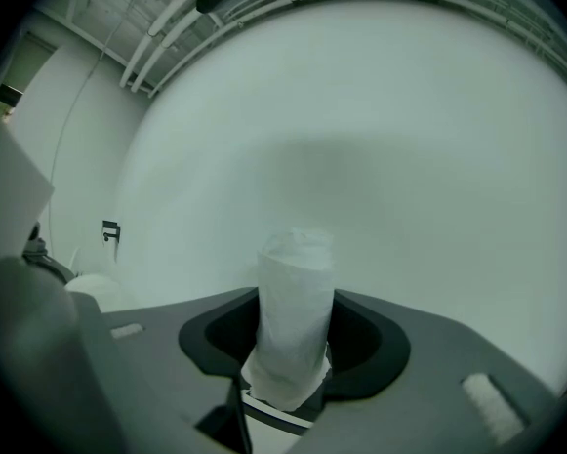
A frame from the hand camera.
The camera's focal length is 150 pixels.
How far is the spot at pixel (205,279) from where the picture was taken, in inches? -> 8.8 inches
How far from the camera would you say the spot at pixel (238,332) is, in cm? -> 7.1 centimetres
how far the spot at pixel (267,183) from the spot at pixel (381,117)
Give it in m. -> 0.172 metres
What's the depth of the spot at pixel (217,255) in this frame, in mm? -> 217 millimetres
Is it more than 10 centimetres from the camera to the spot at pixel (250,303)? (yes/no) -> no
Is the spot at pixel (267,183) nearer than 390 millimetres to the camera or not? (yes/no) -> yes
